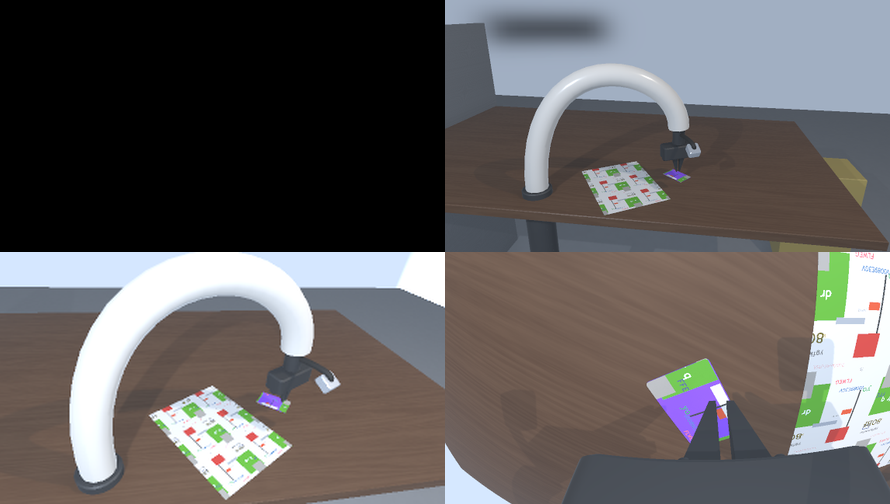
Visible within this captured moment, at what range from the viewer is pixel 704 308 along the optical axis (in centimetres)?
13.7

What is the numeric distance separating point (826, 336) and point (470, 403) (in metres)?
0.446

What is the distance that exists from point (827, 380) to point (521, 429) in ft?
1.146

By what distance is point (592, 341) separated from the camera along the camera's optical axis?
16.4 centimetres

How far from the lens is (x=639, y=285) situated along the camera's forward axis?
13.5 cm

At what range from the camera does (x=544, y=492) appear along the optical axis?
0.374 meters

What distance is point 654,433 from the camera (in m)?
0.210

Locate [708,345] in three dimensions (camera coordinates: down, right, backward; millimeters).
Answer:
(-22, 28, -152)

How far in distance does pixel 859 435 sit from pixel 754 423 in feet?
0.454

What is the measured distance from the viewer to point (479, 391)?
9.20 inches

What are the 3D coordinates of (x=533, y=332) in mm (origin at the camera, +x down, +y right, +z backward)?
(-36, -117, -169)

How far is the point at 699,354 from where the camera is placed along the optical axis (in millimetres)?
157

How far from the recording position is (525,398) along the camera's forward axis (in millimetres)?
216

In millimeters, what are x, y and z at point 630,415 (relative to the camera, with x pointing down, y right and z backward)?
(34, -34, -201)

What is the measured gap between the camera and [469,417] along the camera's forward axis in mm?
283
